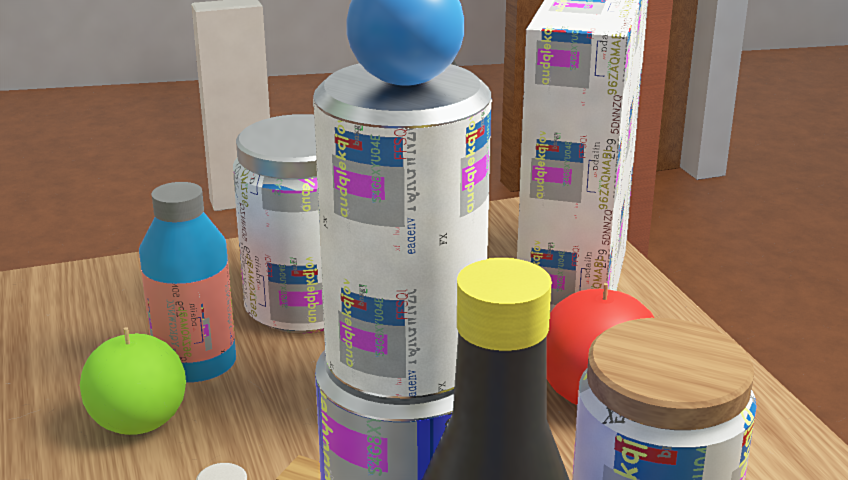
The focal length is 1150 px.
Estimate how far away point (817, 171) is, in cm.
327.4
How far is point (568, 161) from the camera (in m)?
0.69
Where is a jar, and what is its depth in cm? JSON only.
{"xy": [664, 404], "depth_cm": 49.3}
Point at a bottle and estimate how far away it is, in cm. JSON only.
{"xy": [188, 282], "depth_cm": 69.1}
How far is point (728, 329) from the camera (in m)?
2.51
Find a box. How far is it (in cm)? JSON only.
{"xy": [579, 140], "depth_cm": 68.5}
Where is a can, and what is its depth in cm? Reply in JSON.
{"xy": [399, 224], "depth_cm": 41.5}
